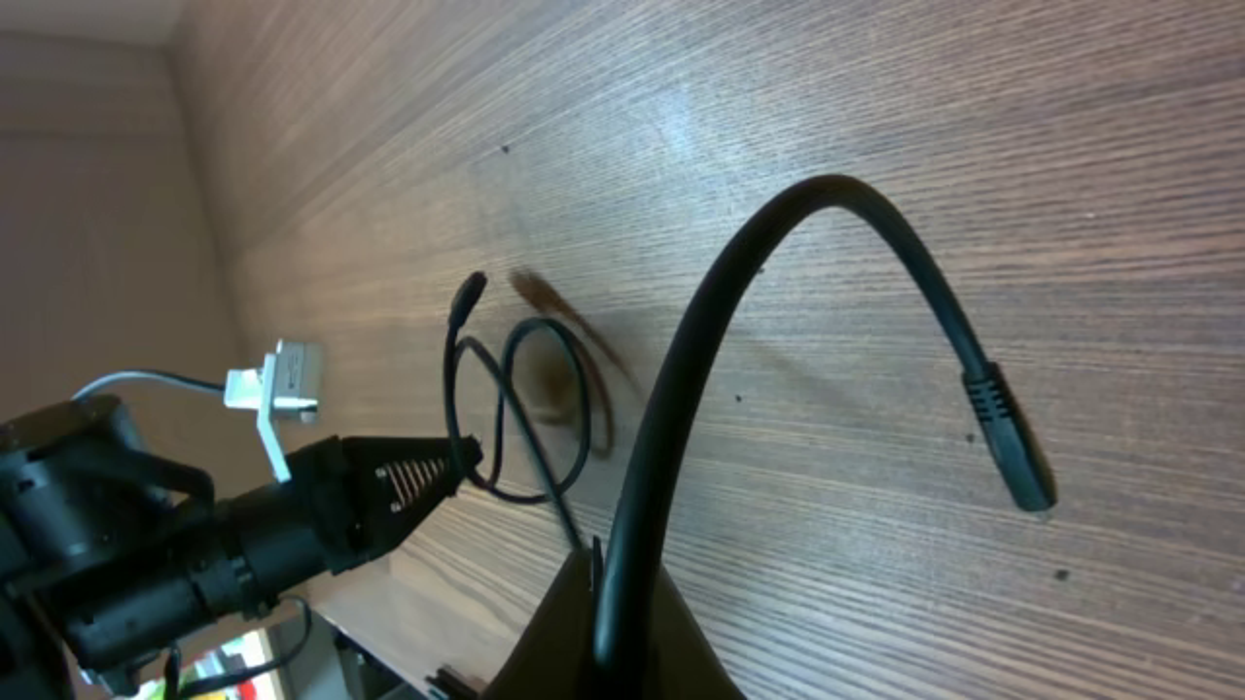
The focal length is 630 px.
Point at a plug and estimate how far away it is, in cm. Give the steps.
Pixel: (1022, 465)
Opposite edges: (979, 378), (1045, 510)
Size in the image = √((1045 - 979)² + (510 - 378)²) = 148 px
Physical size ≈ 5.1 cm
Distance from the camera = focal length · physical size / size in the image = 630 · 5.1 / 148 = 21.7 cm
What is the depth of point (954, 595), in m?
0.25
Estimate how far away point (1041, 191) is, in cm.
19.8
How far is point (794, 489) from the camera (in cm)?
28.9
